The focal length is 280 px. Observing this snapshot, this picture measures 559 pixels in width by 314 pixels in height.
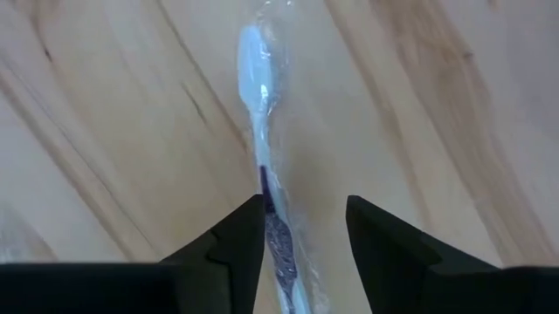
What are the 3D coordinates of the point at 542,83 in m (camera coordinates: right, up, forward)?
(0.125, 0.035, 0.134)

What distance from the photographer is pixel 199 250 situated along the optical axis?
6.3 centimetres

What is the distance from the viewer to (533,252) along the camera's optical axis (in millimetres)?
145

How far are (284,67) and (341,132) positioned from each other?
38mm

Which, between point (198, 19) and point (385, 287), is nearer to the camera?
point (385, 287)

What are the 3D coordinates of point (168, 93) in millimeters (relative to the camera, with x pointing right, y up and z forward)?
(-47, 27, 119)

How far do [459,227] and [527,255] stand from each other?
4.2cm

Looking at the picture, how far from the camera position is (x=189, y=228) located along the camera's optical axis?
126 mm

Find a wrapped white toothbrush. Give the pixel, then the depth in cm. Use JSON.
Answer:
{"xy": [254, 78], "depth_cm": 12.1}

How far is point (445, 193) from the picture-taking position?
13.6cm

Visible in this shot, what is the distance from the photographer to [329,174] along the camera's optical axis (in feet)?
0.425

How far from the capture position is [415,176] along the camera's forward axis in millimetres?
133

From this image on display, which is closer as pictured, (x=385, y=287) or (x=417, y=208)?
(x=385, y=287)

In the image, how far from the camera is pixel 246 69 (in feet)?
0.395

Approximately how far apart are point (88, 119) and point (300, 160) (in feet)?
0.299

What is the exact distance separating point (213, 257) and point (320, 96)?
8.7cm

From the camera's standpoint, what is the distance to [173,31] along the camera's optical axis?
116mm
